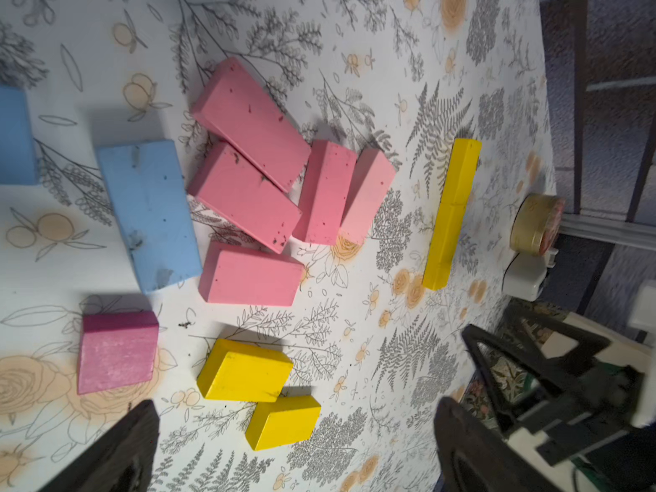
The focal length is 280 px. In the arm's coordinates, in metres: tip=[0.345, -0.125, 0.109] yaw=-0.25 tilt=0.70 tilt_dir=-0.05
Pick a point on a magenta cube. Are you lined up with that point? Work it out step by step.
Magenta cube: pixel (119, 338)
Spot straight below the gripper: (191, 302)
Gap right in the image ≈ -0.038 m
Gap up in the image ≈ 0.003 m
Image right, in the arm's axes = (cos(yaw), sin(yaw)) = (cos(-0.25), sin(-0.25)) = (0.969, -0.247)
Image up, in the arm's axes = (-sin(yaw), cos(yaw)) = (0.247, 0.969)
Move = gap right × image right + gap up × image up = -0.038 × (0.969, -0.247) + 0.003 × (0.247, 0.969) = (-0.036, 0.012) m
Target = tip + move = (0.345, -0.125) + (-0.036, 0.012) = (0.309, -0.113) m
Length of the move = √((-0.036)² + 0.012²) = 0.038 m
Lined up (within 0.02 m)? 0.038 ≥ 0.02, so no
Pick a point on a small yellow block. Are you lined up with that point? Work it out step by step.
Small yellow block: pixel (466, 149)
Spot straight below the gripper: (191, 302)
Gap right in the image ≈ 0.268 m
Gap up in the image ≈ 0.073 m
Image right, in the arm's axes = (cos(yaw), sin(yaw)) = (cos(-0.25), sin(-0.25)) = (0.969, -0.247)
Image up, in the arm's axes = (-sin(yaw), cos(yaw)) = (0.247, 0.969)
Move = gap right × image right + gap up × image up = 0.268 × (0.969, -0.247) + 0.073 × (0.247, 0.969) = (0.278, 0.005) m
Target = tip + move = (0.345, -0.125) + (0.278, 0.005) = (0.623, -0.120) m
Length of the move = √(0.278² + 0.005²) = 0.278 m
Lined up (within 0.02 m)? 0.278 ≥ 0.02, so no
